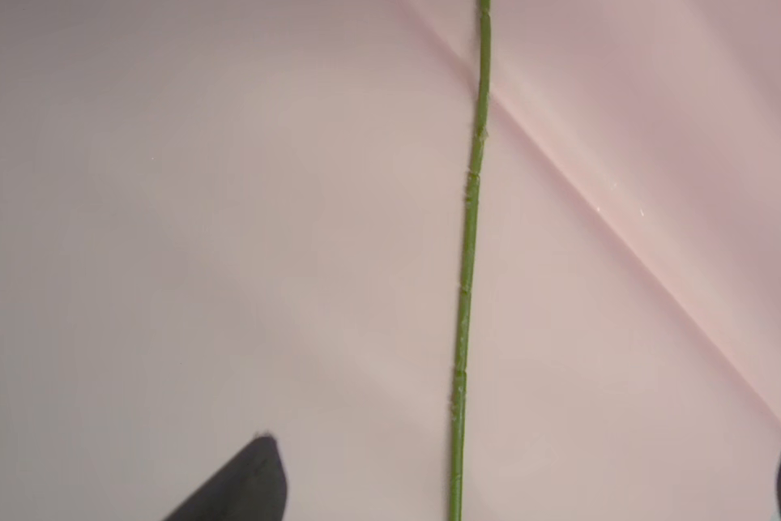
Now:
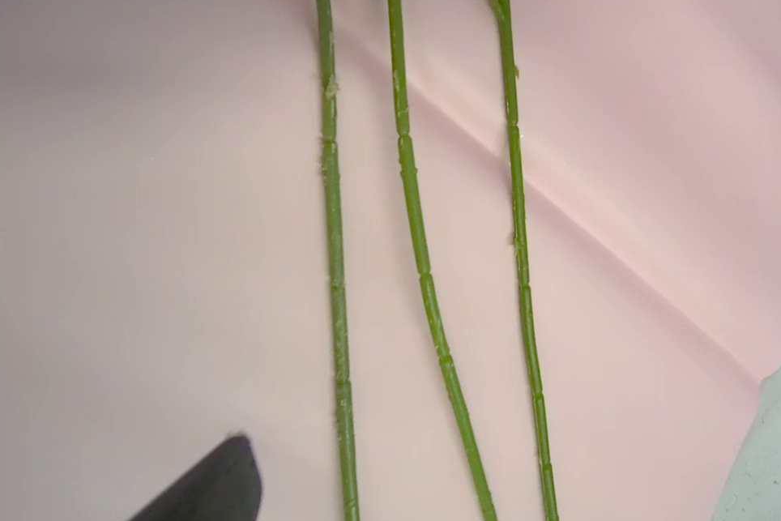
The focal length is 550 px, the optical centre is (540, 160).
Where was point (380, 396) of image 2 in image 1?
[485, 389]
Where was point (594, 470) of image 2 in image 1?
[646, 491]
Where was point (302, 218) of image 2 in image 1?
[445, 232]
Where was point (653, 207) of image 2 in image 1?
[708, 260]
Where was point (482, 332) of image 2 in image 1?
[566, 347]
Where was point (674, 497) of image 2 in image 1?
out of view
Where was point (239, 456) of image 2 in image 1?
on the gripper
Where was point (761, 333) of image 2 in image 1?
out of view
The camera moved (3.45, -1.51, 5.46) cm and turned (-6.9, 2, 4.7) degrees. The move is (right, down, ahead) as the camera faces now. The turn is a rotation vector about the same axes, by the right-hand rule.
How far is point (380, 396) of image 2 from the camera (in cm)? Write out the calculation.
In image 1: (485, 389)
Lens distortion: small, but non-square pixels can throw off triangulation
Estimated depth ≈ 21.6 cm
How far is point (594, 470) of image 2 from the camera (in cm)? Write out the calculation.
In image 1: (646, 491)
Lens distortion: small, but non-square pixels can throw off triangulation
Estimated depth ≈ 27.9 cm
